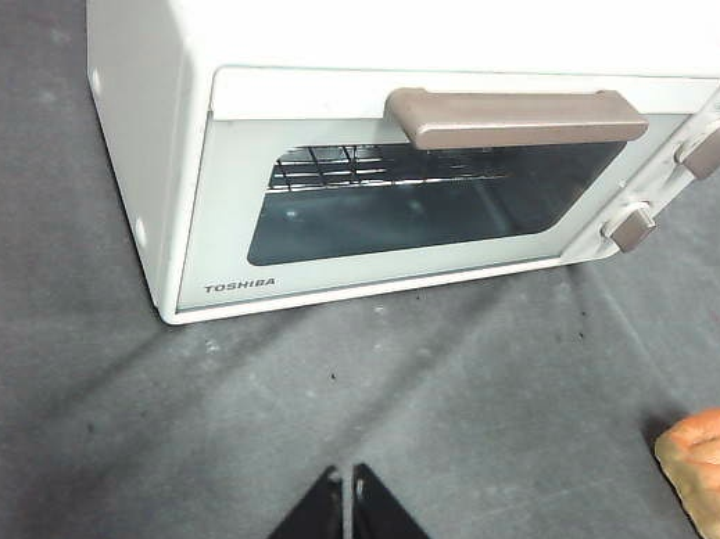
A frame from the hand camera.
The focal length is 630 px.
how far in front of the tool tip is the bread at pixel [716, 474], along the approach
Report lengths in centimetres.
Approx. 23.5 centimetres.

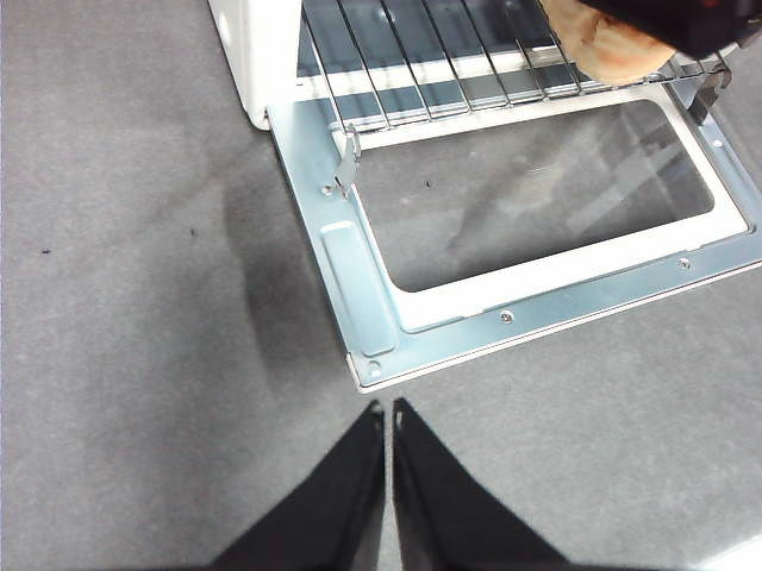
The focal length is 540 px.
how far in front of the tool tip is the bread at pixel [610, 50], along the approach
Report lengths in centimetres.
Approx. 17.7 centimetres.

